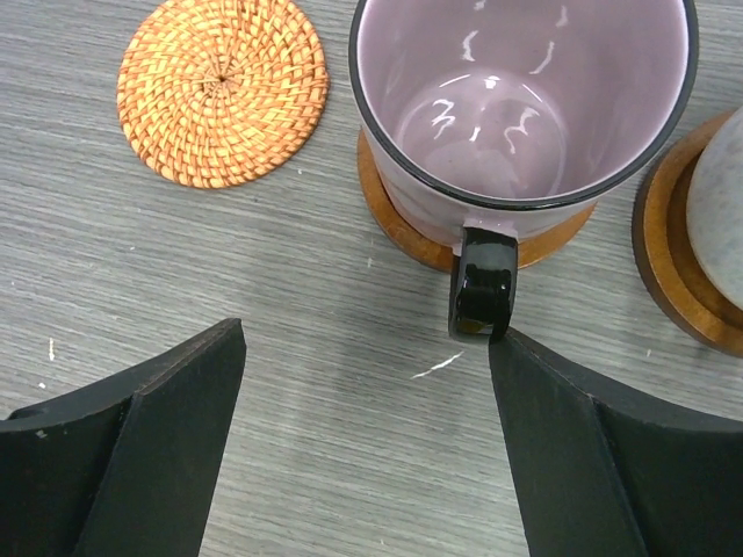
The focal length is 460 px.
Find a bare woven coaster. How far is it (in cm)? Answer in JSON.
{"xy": [223, 87], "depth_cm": 22.0}
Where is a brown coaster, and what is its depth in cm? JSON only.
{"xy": [679, 287], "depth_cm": 18.6}
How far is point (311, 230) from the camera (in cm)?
21.4
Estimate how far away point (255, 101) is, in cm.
21.8
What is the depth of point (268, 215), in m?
0.217
